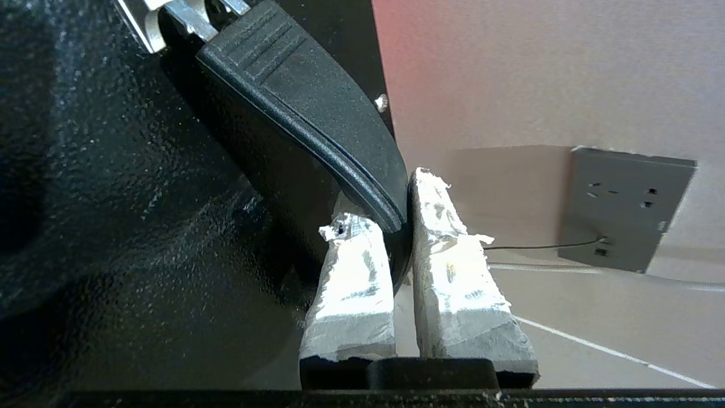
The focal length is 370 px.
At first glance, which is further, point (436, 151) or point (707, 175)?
point (436, 151)

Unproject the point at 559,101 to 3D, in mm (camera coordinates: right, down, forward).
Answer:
(171, -90, 317)

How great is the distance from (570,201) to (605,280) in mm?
141

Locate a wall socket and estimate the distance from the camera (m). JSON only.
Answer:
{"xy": [628, 210], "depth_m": 0.361}

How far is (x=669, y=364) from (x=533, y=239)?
29.9 cm

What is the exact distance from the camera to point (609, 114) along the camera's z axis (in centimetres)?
30.4

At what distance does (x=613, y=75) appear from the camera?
28.1 cm

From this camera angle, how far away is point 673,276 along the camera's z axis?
0.398 metres

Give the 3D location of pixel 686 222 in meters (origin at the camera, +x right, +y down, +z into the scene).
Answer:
(0.307, 0.018, 0.343)

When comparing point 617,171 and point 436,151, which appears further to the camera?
point 436,151

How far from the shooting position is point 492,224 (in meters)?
0.476

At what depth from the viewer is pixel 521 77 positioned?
0.318m

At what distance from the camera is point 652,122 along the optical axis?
0.293m

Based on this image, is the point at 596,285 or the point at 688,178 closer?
the point at 688,178

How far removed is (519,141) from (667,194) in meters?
0.137

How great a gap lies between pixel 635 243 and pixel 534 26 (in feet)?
0.856

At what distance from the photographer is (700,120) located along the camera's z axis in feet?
0.904

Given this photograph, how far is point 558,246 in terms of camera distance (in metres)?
0.420
